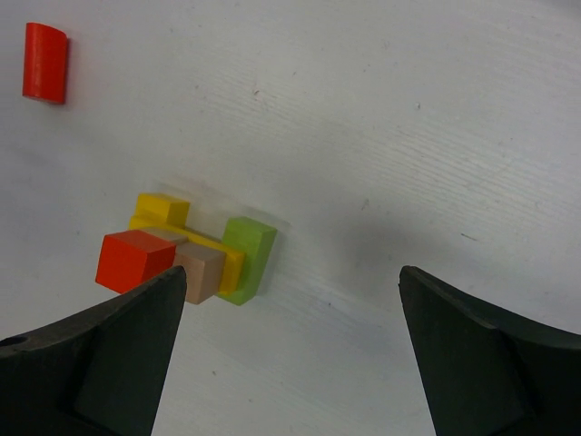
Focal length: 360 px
To shrink the gap between the green block at (247, 235) and the red cube at (133, 256), which way in the picture should the green block at (247, 235) be slid, left or right?
(A) left
(B) right
(A)

Suppose the red cube at (133, 256) gets carried past the green block at (247, 235) to its far side. Would it go right or left across the image?
(A) left
(B) right
(B)

If the camera pans right, will the plain brown block at (202, 262) drift toward the middle of the frame?
(A) no
(B) yes
(A)

Seen from the wrist camera, should the robot steer its gripper right or left to approach the plain brown block at (202, 262)?
(A) left
(B) right
(A)

